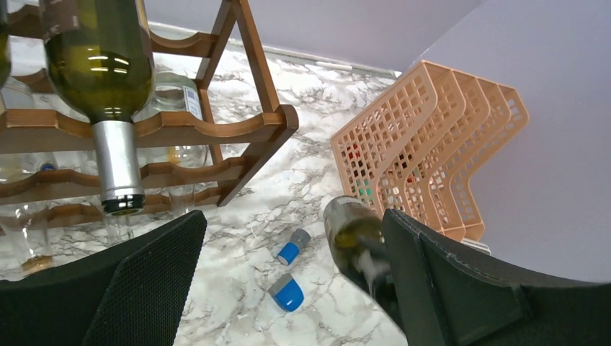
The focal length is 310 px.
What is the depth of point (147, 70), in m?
0.26
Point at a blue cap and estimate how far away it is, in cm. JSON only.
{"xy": [285, 291], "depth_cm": 50.6}
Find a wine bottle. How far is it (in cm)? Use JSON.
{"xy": [96, 35], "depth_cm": 22.6}
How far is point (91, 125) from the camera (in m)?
0.25
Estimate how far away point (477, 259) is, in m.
0.09
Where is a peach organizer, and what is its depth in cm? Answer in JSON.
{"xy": [412, 158], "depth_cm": 62.8}
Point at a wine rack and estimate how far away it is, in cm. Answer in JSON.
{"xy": [54, 132], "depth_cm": 22.4}
